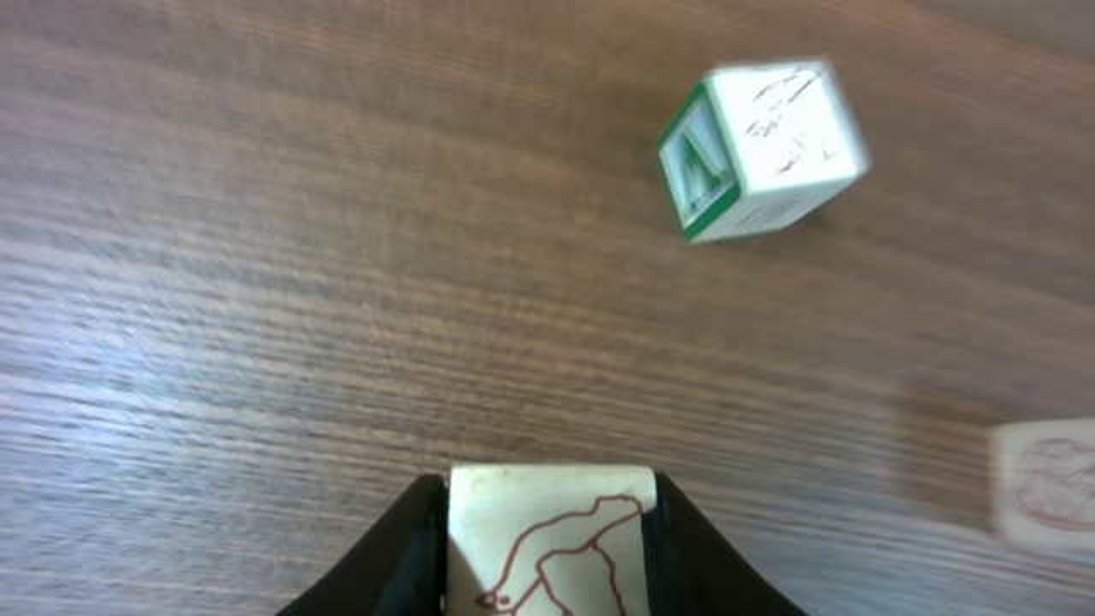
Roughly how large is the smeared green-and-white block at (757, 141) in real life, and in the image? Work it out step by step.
Real size ≈ 4.0 cm
Endpoints: (733, 67), (785, 225)
Apparent size = √((785 − 733)² + (225 − 67)²) = 166 px
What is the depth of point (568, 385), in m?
0.126
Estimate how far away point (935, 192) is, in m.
0.165
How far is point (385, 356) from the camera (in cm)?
12.0
